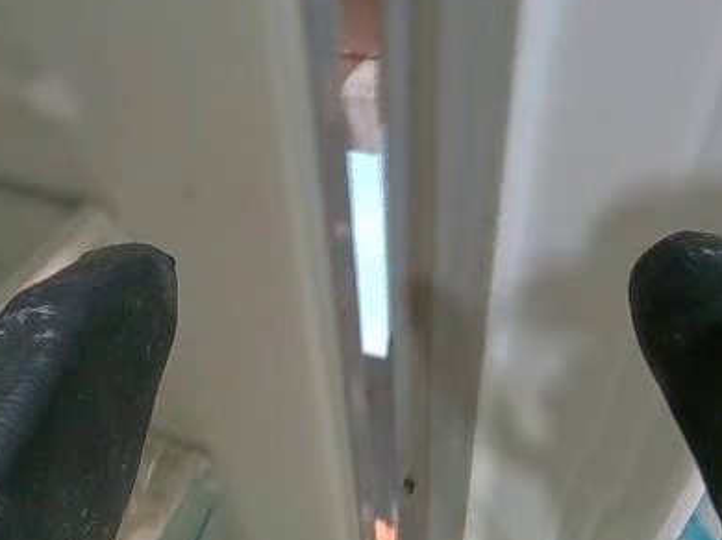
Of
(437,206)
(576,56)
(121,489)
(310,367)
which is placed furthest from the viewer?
(310,367)

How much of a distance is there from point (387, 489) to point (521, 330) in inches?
6.22

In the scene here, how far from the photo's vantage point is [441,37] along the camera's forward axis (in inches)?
7.98

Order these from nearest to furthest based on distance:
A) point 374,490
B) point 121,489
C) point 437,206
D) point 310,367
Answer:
point 121,489
point 437,206
point 310,367
point 374,490

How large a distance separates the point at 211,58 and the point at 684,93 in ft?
0.450

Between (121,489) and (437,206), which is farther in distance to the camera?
(437,206)

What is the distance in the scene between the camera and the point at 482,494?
0.375m

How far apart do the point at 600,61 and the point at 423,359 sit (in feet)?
0.490

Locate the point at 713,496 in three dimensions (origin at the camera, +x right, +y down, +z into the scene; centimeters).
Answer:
(4.0, 2.5, 8.6)

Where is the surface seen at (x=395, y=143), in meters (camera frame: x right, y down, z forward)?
(0.011, -0.041, 0.241)

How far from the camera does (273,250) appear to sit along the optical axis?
286 mm

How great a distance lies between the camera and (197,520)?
0.449 meters

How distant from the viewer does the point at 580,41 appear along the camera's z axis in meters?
0.194

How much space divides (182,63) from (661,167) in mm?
150

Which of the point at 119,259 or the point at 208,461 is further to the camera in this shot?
the point at 208,461

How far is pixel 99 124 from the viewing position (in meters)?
0.267

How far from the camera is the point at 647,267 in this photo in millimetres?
100

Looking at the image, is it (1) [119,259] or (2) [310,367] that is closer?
(1) [119,259]

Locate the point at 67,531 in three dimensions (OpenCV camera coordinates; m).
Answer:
(-0.027, 0.024, 0.069)

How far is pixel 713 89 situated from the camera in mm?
205

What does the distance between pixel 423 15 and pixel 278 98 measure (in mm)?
55

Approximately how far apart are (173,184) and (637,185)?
160 mm

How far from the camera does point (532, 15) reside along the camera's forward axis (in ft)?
0.620
